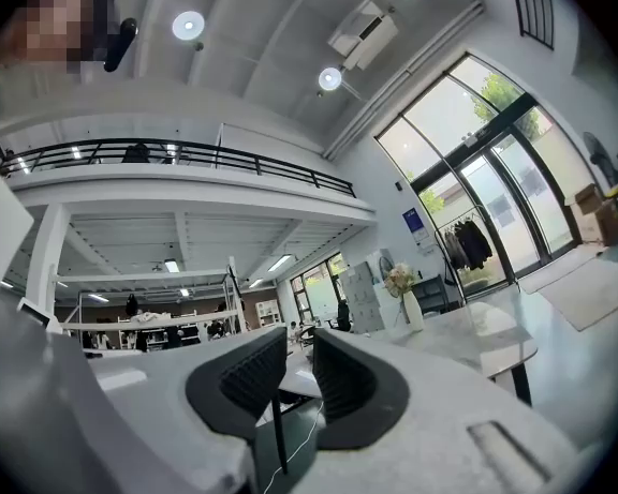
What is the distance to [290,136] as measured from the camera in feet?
12.182

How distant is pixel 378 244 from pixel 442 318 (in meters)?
3.280

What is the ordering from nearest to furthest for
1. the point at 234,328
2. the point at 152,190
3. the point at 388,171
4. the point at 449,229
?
the point at 152,190 < the point at 234,328 < the point at 449,229 < the point at 388,171

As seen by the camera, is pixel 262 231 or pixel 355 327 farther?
pixel 355 327

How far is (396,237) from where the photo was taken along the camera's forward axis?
3469 mm

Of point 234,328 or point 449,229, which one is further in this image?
point 449,229

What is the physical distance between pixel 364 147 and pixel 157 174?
461.7 centimetres

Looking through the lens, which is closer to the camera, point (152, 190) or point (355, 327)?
point (152, 190)

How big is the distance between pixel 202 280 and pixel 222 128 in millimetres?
3238

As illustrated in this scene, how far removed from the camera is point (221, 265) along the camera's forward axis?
4126mm

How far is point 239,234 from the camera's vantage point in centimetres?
302.5

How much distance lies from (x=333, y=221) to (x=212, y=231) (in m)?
2.257

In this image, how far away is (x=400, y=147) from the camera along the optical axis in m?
3.428

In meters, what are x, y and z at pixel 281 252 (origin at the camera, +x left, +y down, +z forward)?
(0.765, 0.150, 4.488)

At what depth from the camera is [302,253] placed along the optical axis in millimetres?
5343

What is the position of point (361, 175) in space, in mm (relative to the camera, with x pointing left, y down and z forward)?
(-1421, -1944, 4131)

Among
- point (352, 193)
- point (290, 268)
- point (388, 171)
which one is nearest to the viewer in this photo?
point (388, 171)

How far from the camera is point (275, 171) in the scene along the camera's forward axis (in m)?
2.978

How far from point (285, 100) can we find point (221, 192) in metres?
3.675

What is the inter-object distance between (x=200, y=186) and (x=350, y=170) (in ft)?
13.127

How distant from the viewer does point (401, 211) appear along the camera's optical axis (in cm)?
336.7

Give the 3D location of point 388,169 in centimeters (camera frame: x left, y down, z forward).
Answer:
(-194.6, -186.4, 354.7)

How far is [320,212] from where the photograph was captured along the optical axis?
2688mm
